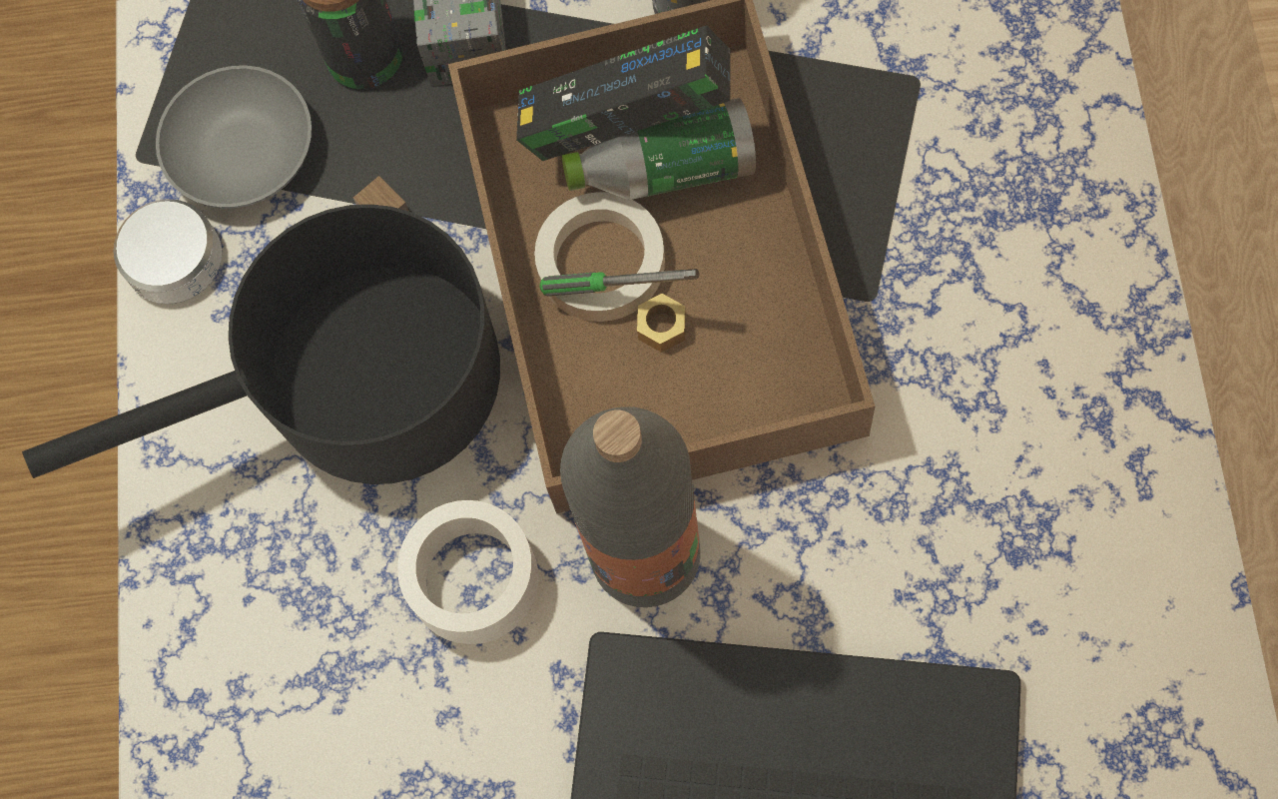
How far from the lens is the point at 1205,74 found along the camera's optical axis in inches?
52.93

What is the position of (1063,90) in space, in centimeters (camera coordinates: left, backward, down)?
(-36.5, -153.6, -26.5)

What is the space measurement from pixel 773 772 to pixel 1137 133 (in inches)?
24.56

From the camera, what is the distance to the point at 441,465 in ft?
4.79

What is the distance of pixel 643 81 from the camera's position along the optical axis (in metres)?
1.41

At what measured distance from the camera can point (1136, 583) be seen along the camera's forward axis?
139.3 centimetres

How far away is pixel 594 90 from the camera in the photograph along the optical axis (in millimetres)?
1433

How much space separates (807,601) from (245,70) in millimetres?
667

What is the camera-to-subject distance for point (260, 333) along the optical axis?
1453mm

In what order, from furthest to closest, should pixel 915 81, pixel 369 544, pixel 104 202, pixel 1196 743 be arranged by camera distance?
pixel 104 202 → pixel 915 81 → pixel 369 544 → pixel 1196 743

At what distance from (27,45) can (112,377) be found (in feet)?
1.87

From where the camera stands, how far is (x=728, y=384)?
4.801ft

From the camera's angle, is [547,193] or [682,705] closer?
[682,705]

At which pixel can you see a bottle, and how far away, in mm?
[633,504], 1175 mm

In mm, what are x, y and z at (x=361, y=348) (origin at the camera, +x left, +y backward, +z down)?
(231, -1494, -43)

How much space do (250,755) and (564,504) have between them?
31.2cm

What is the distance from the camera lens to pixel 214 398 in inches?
53.80

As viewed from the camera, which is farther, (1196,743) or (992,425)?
(992,425)
